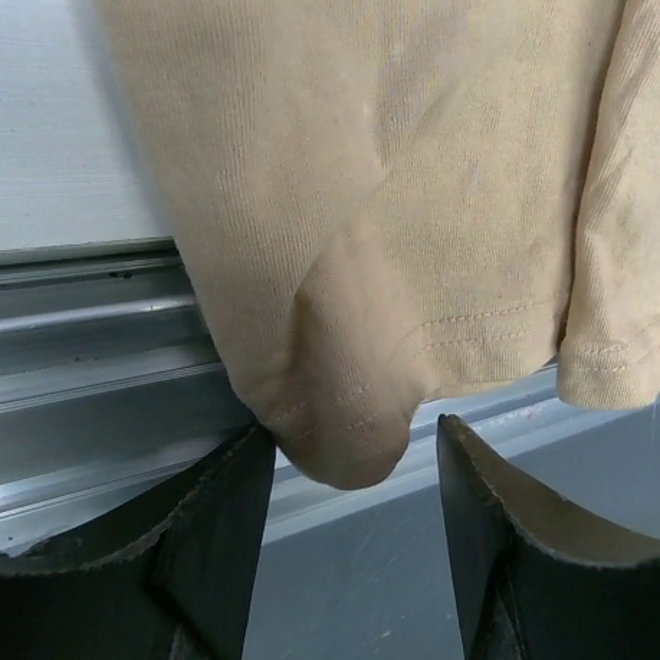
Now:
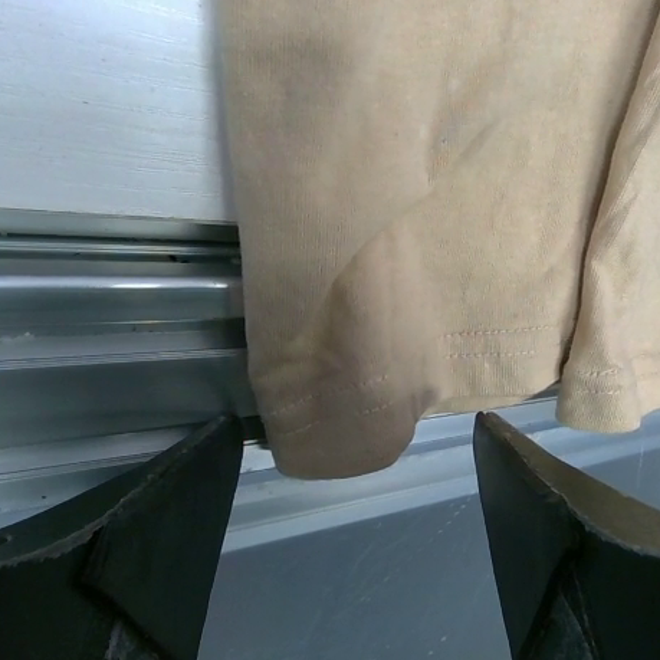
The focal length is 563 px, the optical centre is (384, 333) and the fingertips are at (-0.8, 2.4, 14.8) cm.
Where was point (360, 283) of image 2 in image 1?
[324, 289]
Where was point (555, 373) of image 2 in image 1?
[551, 350]
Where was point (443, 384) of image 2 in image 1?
[428, 377]
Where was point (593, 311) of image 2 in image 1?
[589, 284]
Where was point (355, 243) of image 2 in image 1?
[306, 250]
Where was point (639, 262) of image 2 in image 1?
[639, 225]
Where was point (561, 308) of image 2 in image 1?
[552, 281]
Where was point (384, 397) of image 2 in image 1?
[367, 409]
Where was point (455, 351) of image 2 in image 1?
[436, 340]
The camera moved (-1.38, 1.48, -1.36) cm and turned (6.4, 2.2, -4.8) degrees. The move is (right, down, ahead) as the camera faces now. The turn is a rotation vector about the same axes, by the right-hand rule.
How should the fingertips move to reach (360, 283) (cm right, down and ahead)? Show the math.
In image 1: (324, 289)
Lens distortion: small
Without the rotation = (324, 289) rotated by (-6.4, -2.2, 4.8) degrees = (304, 346)
Disparity in y = 346 − 283 = 63 px
Pixels from centre = 346 − 333 = 13 px
Depth = (focal length × move down − pixels from centre × move ahead) / disparity = (563 × 1.48 − 13 × (-1.36)) / 63 = (833.24 − (-17.68)) / 63 = 850.92 / 63 = 13.5 cm
Right of the camera = (x − centre x) × depth / focal length = (360 − 384) × 13.5 / 563 = -0.6 cm
Down from the camera = (y − centre y) × depth / focal length = (283 − 333) × 13.5 / 563 = -1.2 cm
Offset = (right, down, depth) − fingertips = (-0.6, -1.2, 13.5) − (-0.8, 2.4, 14.8) = (0.2, -3.6, -1.3) cm
If I closed now, would that point be between the fingertips? no
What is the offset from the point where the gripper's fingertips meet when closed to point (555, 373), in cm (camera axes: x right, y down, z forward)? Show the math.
In image 1: (551, 350)
Lens distortion: small
Without the rotation = (551, 350) rotated by (-6.4, -2.2, 4.8) degrees = (525, 426)
Disparity in y = 426 − 373 = 53 px
Pixels from centre = 426 − 333 = 93 px
Depth = (focal length × move down − pixels from centre × move ahead) / disparity = (563 × 1.48 − 93 × (-1.36)) / 53 = (833.24 − (-126.48)) / 53 = 959.72 / 53 = 18.1 cm
Right of the camera = (x − centre x) × depth / focal length = (555 − 384) × 18.1 / 563 = 5.5 cm
Down from the camera = (y − centre y) × depth / focal length = (373 − 333) × 18.1 / 563 = 1.3 cm
Offset = (right, down, depth) − fingertips = (5.5, 1.3, 18.1) − (-0.8, 2.4, 14.8) = (6.3, -1.1, 3.3) cm
If I closed now, would that point be between the fingertips? no
